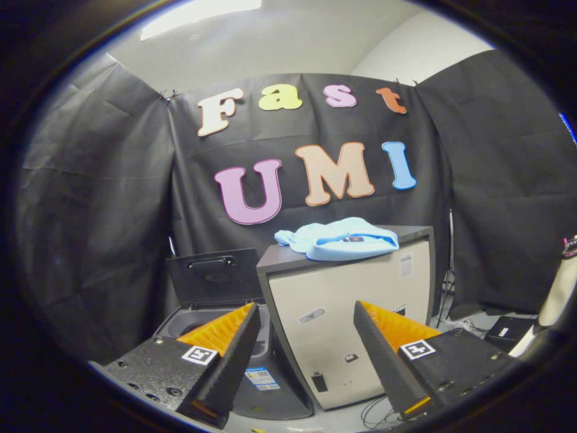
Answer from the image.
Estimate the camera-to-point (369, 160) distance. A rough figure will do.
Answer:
851 millimetres
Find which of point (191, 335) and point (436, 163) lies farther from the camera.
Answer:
Point (436, 163)
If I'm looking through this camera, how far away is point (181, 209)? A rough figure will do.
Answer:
808 millimetres
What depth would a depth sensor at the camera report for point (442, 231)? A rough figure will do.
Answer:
852 millimetres
